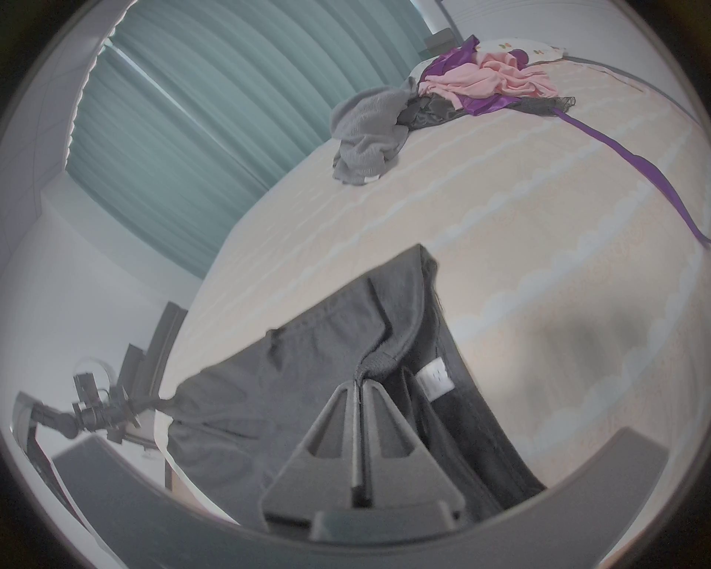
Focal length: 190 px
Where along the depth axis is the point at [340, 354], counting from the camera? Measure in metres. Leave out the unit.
0.144
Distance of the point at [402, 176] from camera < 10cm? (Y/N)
N
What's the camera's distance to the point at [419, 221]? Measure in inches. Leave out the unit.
7.1
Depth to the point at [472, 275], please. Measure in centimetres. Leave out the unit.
12.4
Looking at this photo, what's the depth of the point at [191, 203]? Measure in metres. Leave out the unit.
1.423
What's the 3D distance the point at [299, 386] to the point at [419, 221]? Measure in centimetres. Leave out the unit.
19.1
